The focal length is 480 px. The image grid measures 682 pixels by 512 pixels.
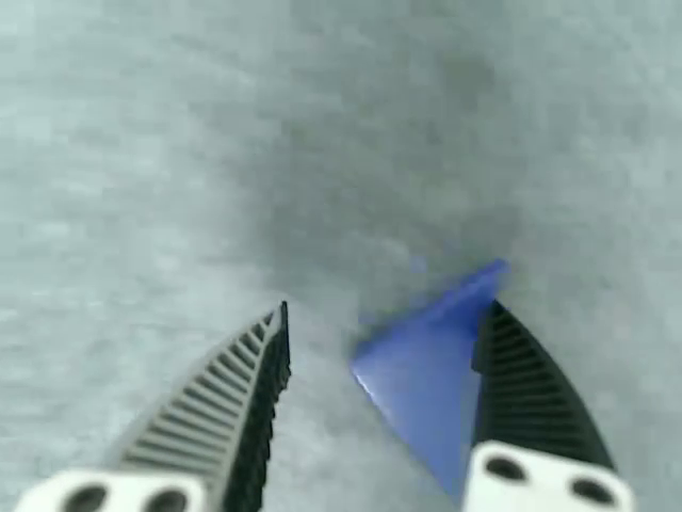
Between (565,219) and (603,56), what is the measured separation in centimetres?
4.0

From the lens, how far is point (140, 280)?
0.14 meters

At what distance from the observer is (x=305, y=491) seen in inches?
5.71

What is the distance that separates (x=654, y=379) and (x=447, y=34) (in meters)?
0.11

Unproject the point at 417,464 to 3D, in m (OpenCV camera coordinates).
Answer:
(0.023, 0.061, 0.141)

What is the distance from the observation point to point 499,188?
12.5cm

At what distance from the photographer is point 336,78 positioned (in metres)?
0.12

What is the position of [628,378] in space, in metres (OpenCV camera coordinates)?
(0.079, 0.033, 0.132)

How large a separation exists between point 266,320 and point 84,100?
0.08 meters

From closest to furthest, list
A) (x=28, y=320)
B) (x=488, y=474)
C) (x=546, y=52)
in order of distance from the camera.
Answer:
(x=488, y=474)
(x=546, y=52)
(x=28, y=320)

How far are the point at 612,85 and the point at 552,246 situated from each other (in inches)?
1.64

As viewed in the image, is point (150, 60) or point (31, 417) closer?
point (150, 60)

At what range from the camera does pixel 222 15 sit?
0.12 m

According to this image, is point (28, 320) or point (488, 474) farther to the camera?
point (28, 320)

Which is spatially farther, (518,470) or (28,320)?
(28,320)

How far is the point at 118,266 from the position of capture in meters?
0.14

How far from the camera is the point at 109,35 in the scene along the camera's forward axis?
0.406ft

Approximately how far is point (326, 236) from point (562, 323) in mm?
68

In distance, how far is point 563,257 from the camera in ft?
0.42

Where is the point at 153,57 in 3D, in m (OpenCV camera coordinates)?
(-0.048, -0.051, 0.124)

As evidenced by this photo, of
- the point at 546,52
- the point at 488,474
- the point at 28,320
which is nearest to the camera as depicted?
the point at 488,474

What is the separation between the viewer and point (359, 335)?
135mm

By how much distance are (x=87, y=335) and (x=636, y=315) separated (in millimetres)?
152
